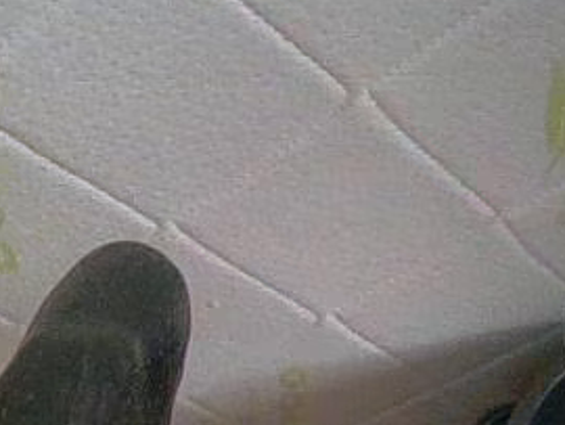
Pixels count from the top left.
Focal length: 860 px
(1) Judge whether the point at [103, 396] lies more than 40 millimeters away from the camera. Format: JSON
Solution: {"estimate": true}
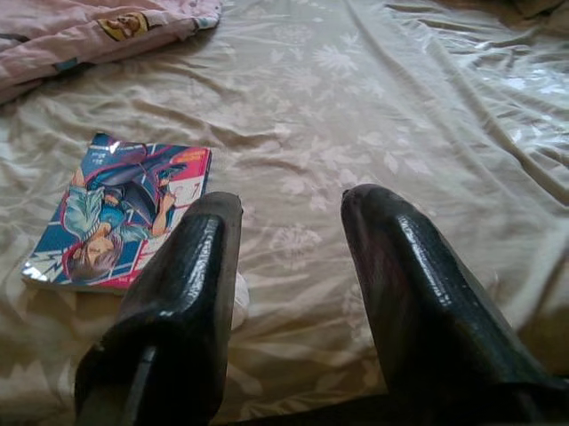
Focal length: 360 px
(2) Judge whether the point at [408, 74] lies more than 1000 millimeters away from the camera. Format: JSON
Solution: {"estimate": false}
